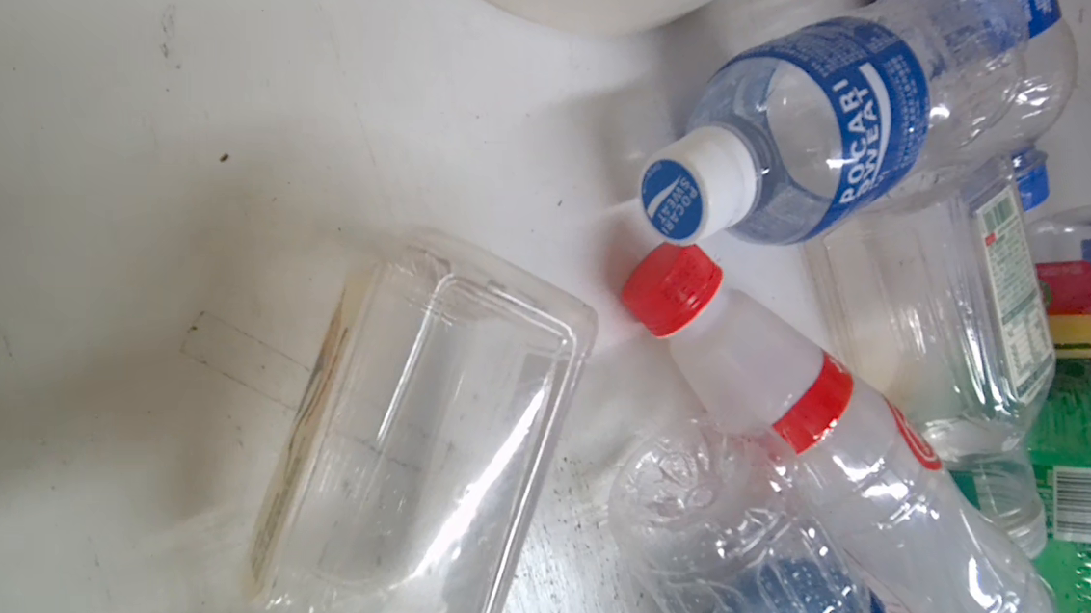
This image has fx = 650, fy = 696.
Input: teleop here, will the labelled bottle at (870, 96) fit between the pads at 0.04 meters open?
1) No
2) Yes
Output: 1)
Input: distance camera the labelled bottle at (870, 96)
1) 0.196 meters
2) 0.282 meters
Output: 1)
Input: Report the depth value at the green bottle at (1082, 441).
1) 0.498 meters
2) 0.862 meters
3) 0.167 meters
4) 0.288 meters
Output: 4)
